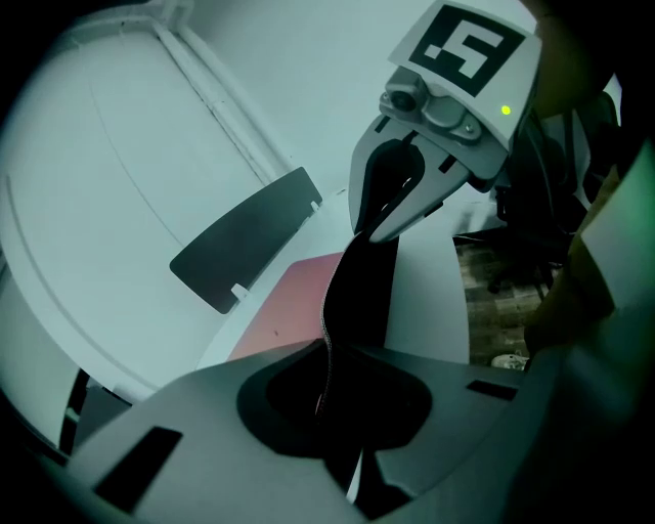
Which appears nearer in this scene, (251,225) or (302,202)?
(251,225)

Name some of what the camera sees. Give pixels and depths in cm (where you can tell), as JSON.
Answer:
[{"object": "desk mat", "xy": [358, 288]}, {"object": "dark panel", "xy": [246, 237], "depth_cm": 52.2}, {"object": "white desk", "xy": [429, 298]}]

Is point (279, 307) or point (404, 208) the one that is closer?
point (404, 208)

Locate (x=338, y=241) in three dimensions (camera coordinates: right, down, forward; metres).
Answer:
(0.030, -0.063, 0.451)

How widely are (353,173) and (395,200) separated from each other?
49 millimetres

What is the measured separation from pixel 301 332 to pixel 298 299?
88mm

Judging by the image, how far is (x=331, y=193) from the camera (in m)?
0.962

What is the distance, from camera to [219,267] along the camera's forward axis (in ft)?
1.434

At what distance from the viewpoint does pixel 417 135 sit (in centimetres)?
9.1

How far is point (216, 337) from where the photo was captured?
40.8 cm

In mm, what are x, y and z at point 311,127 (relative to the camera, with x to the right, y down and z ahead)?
(-92, -755, 698)

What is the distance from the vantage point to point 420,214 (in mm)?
102

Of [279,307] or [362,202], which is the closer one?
[362,202]

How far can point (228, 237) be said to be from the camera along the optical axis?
469 millimetres

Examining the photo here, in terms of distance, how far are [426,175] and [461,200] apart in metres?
1.118

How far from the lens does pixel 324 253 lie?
0.435m

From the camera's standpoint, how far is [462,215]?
0.860m

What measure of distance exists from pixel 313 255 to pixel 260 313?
0.221 m
